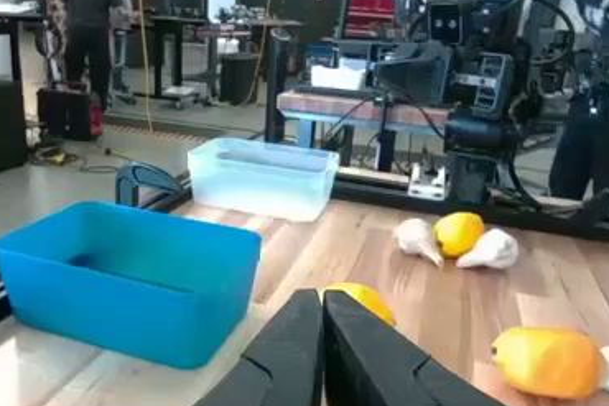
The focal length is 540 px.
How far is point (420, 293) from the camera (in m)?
0.521
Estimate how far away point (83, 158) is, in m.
3.942
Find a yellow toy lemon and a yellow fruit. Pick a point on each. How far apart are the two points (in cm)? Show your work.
Yellow toy lemon: pixel (461, 227), depth ≈ 58.7 cm
Yellow fruit: pixel (545, 357), depth ≈ 35.9 cm
Gap across the image ≈ 9.0 cm
Depth gap = 58.7 − 35.9 = 22.8 cm
Straight-line distance = √(gap across the image² + depth gap²) = √(9.0² + 22.8²) = 24.5 cm
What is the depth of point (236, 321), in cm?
43.5
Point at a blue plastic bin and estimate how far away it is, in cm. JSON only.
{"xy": [144, 299], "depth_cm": 36.7}
